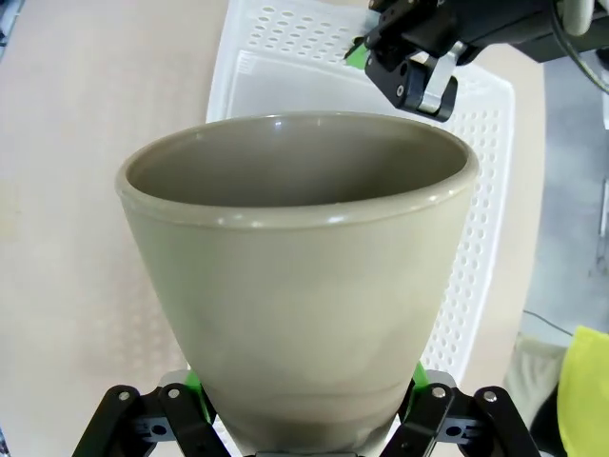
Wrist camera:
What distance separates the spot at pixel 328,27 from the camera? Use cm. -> 18.0 centimeters or so.
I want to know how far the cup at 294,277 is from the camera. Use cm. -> 5.5 centimeters, roughly.
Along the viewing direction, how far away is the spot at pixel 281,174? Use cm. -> About 12.0 centimeters from the camera.
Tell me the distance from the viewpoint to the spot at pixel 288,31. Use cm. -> That's 19.2 centimeters.
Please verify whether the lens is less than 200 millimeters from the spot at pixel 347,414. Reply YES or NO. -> YES
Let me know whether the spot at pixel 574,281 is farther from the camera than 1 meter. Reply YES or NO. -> YES
